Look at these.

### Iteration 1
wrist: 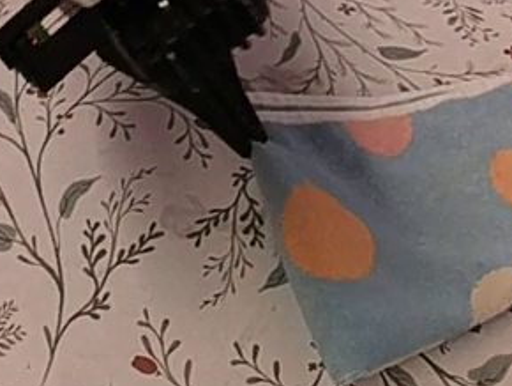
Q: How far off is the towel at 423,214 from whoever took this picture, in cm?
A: ~28 cm

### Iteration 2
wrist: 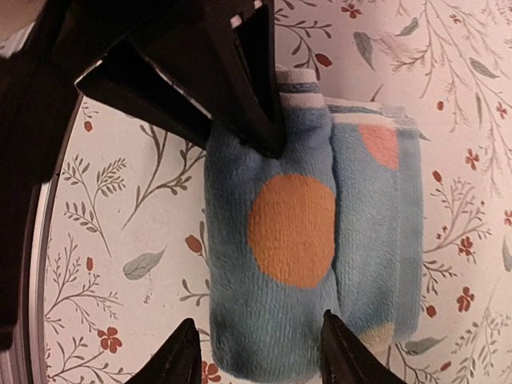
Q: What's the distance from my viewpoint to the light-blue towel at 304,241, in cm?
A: ~10 cm
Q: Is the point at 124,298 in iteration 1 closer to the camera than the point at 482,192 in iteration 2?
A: no
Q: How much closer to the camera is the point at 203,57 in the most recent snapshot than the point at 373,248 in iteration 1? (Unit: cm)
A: 20 cm

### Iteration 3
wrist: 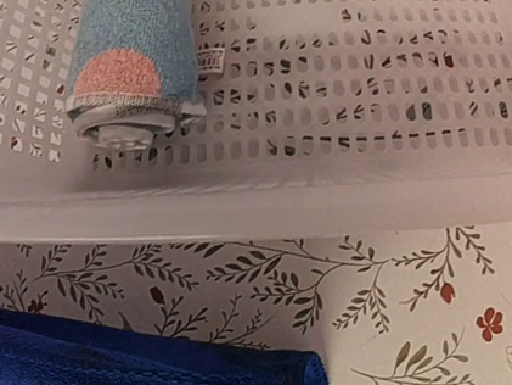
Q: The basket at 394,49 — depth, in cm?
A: ~22 cm
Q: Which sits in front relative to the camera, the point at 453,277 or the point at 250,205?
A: the point at 250,205
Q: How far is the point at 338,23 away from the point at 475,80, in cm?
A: ~9 cm

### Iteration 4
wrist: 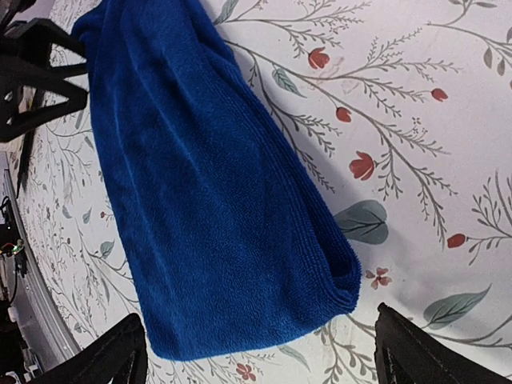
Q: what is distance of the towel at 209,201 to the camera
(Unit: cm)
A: ~15 cm

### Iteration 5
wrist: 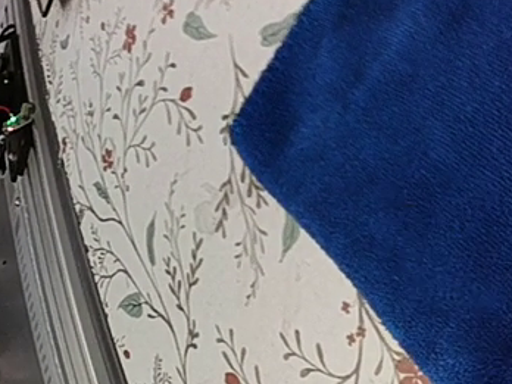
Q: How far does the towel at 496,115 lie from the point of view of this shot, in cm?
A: ~11 cm
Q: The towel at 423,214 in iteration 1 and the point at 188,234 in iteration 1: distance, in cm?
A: ~11 cm
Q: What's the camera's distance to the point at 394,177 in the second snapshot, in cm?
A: ~13 cm
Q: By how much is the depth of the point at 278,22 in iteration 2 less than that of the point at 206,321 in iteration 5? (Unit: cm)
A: 6 cm
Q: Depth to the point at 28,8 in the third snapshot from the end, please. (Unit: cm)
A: ~20 cm
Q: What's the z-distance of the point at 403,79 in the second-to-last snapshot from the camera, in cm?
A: ~10 cm
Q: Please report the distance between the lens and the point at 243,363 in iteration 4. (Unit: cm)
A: ~14 cm
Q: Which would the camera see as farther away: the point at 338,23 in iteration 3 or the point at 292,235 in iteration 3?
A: the point at 338,23 in iteration 3
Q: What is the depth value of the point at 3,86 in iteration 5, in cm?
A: ~49 cm
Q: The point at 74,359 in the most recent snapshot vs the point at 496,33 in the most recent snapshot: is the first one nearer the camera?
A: no
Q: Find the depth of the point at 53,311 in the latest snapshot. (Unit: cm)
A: ~39 cm
